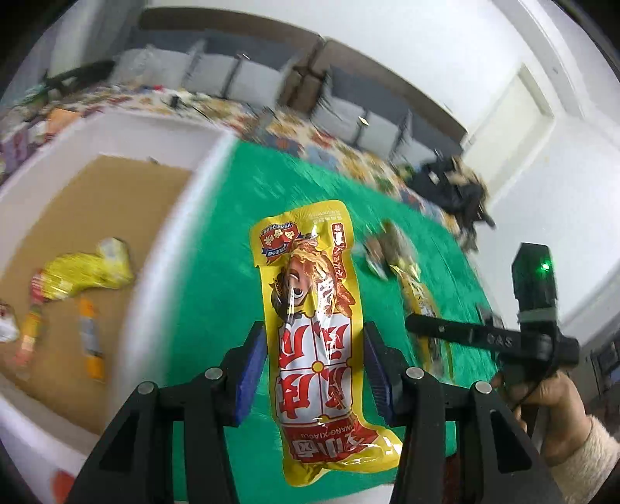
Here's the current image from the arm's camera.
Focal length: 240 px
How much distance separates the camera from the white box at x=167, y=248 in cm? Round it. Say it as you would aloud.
Eighteen centimetres.
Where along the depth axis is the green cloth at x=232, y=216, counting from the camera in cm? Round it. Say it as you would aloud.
Thirty-eight centimetres.
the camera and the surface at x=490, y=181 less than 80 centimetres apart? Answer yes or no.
No.
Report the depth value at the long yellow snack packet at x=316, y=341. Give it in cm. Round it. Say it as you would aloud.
Eleven centimetres.
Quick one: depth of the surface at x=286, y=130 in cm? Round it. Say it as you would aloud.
Ninety-nine centimetres.
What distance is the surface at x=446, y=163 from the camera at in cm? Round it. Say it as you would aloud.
One hundred thirty-four centimetres.
